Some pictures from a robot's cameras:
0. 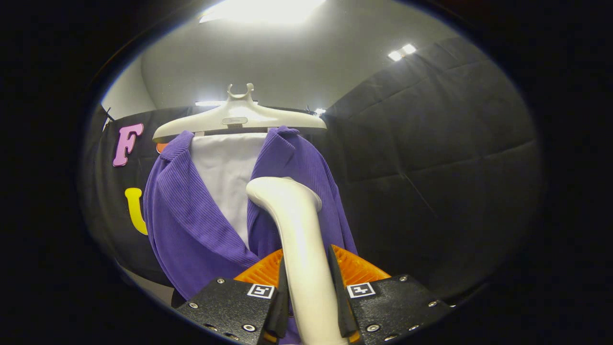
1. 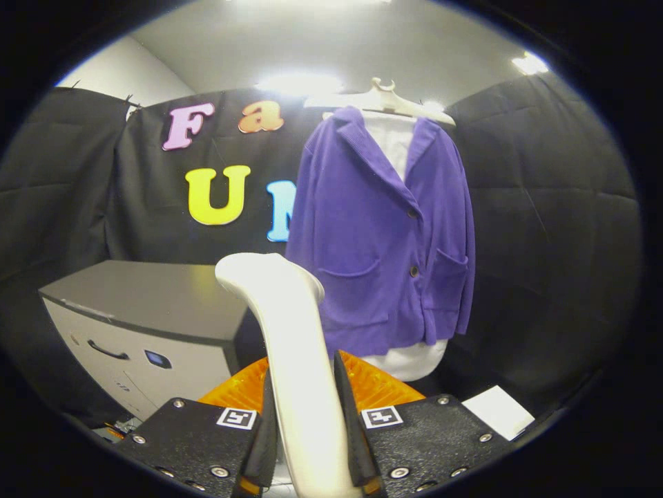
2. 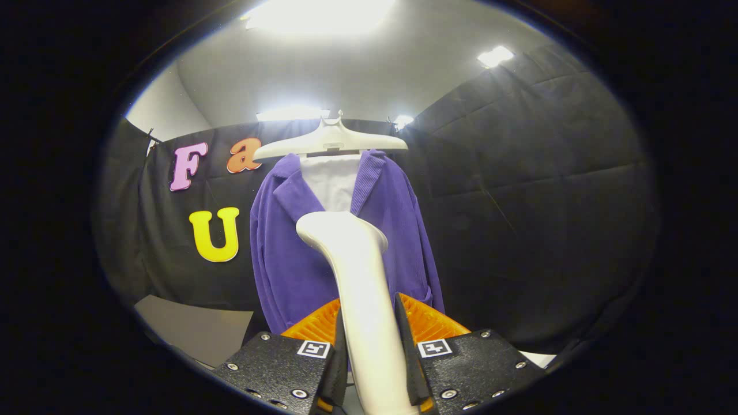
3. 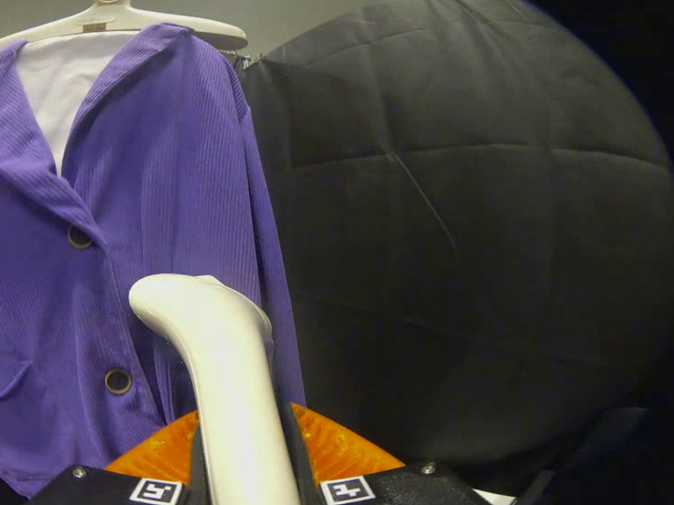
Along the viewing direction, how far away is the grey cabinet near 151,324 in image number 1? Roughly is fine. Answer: 207 millimetres
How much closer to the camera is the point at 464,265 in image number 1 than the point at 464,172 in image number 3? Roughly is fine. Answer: 105 millimetres
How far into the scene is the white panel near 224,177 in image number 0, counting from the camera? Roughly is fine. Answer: 214 millimetres
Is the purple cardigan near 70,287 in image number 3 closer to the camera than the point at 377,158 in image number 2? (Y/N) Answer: Y
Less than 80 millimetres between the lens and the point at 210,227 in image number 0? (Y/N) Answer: N
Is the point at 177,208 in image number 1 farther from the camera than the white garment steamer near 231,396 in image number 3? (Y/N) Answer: Y
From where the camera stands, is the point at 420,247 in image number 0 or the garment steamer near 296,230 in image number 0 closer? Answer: the garment steamer near 296,230 in image number 0
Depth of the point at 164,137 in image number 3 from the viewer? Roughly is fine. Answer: 189 millimetres
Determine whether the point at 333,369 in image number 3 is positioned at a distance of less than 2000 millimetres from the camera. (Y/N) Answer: Y
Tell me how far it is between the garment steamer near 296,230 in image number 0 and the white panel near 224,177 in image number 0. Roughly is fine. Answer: 162 millimetres
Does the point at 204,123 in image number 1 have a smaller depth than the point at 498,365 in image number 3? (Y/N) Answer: N
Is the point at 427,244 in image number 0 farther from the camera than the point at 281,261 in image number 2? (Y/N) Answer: Y
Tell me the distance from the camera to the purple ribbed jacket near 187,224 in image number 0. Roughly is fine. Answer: 142 millimetres
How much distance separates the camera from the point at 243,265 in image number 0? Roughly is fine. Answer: 150 millimetres
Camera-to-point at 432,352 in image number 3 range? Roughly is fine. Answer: 566 millimetres
